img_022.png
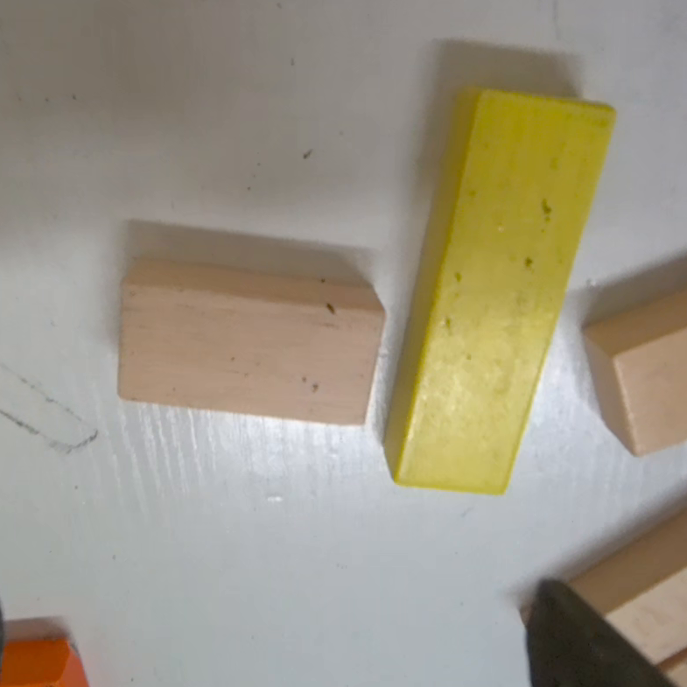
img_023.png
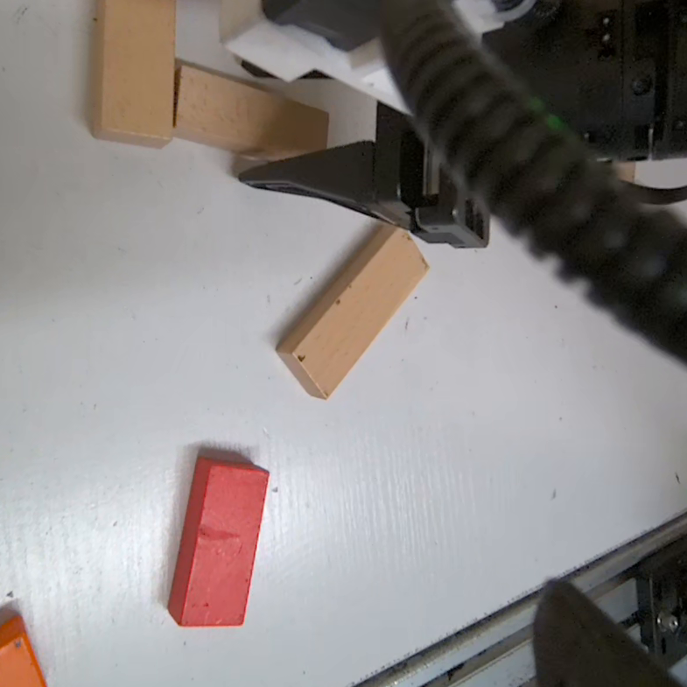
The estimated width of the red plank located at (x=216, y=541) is 1.3 in.
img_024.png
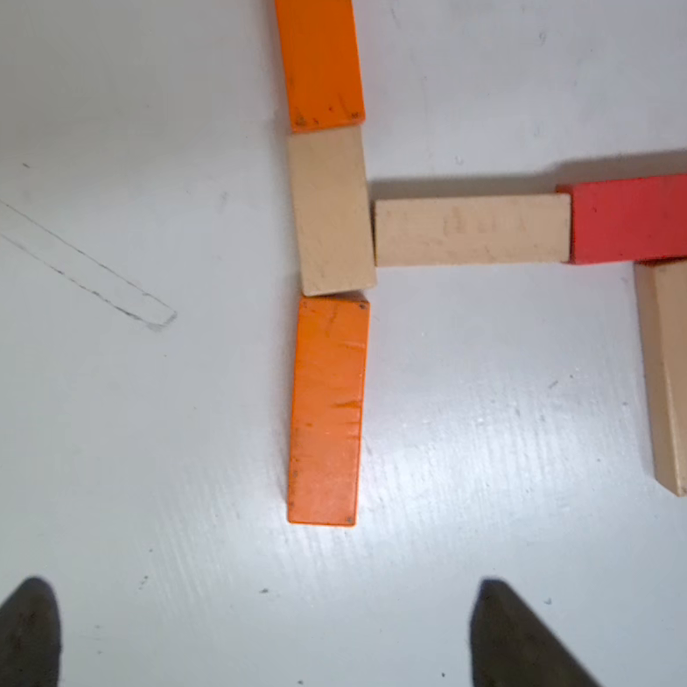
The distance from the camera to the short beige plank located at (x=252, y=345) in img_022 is 5.2 in.
